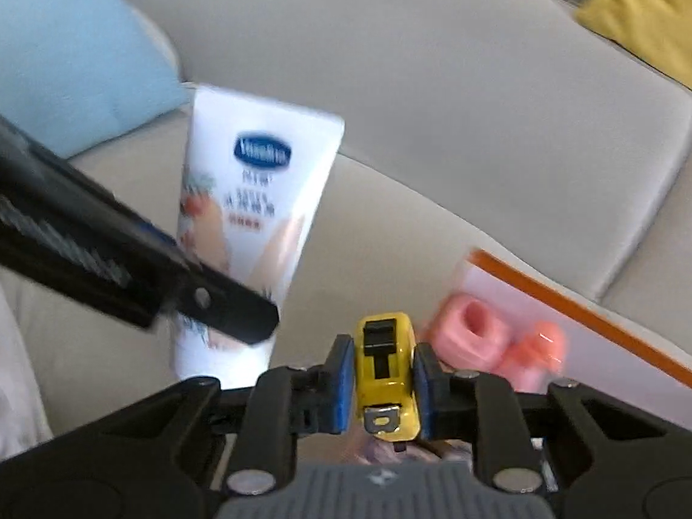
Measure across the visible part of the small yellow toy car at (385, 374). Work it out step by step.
Physical span: about 3.8 cm
Opposite edges: (382, 314), (389, 441)
Span in pixels = sqrt((389 - 382)^2 + (441 - 314)^2) = 127 px
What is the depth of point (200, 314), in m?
0.150
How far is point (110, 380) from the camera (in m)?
0.318
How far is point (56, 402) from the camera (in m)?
0.288
